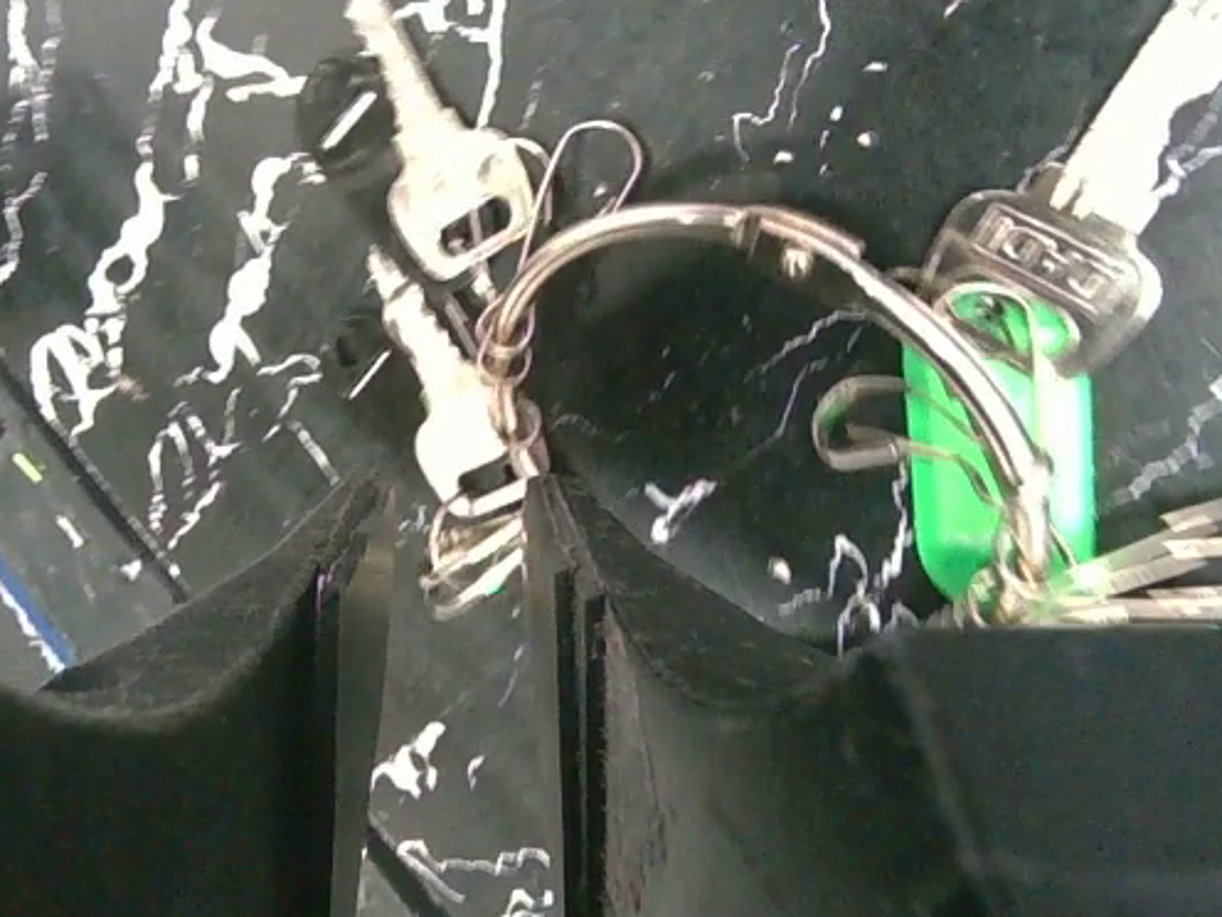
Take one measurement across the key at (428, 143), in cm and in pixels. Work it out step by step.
Real span ≈ 5.1 cm
Edge pixels: (345, 10), (496, 252)
Apparent span = √((496 − 345)² + (252 − 10)²) = 285 px
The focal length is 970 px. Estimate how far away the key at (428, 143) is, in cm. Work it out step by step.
Depth = focal length × real span / apparent span = 970 × 5.1 / 285 = 17.4 cm
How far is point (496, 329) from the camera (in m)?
0.17
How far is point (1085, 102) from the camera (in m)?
0.12
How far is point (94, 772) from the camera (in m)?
0.05
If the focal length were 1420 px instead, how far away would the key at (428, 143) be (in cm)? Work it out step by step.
Depth = focal length × real span / apparent span = 1420 × 5.1 / 285 = 25.4 cm
